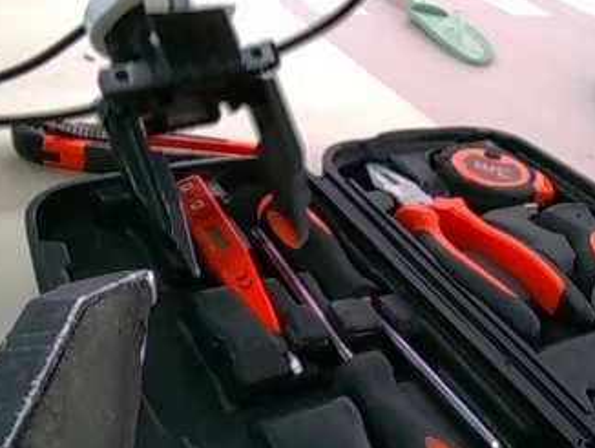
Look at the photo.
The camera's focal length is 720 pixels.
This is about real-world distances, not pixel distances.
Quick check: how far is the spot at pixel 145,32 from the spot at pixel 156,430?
About 15.4 cm.
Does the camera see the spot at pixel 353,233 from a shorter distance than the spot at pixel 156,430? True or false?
False.
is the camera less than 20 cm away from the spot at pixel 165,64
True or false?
False.
